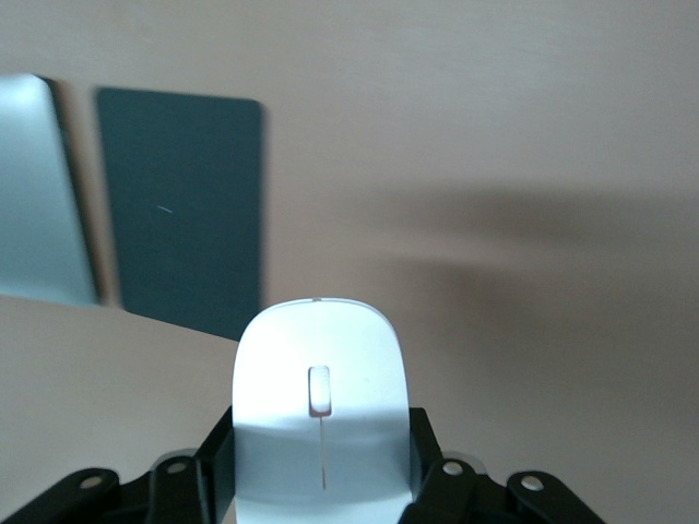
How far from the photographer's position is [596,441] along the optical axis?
0.32 meters

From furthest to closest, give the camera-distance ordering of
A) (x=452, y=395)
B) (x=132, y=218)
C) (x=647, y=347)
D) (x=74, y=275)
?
(x=74, y=275), (x=132, y=218), (x=452, y=395), (x=647, y=347)

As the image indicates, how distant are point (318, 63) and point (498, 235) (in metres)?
0.17

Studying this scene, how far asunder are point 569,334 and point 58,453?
0.63 metres

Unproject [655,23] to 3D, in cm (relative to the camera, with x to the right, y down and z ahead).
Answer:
(16.3, -13.1, 22.6)

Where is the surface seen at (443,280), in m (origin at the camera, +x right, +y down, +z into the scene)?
(0.067, 0.010, 0.311)

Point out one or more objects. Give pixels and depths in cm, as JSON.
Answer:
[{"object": "white mouse", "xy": [319, 370], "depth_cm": 14.0}]

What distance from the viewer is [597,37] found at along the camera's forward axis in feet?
0.77

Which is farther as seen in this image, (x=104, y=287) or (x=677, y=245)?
(x=104, y=287)

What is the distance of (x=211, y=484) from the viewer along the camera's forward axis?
120mm

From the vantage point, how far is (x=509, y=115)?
0.26 meters

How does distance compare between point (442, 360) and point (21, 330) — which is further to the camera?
point (21, 330)

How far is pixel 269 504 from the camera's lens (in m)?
0.14

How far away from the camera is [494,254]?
29.4cm

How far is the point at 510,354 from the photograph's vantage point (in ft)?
1.03

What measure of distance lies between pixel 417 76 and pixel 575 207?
0.429 feet

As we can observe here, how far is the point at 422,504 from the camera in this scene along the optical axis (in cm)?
9.3

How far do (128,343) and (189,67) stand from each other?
283 millimetres
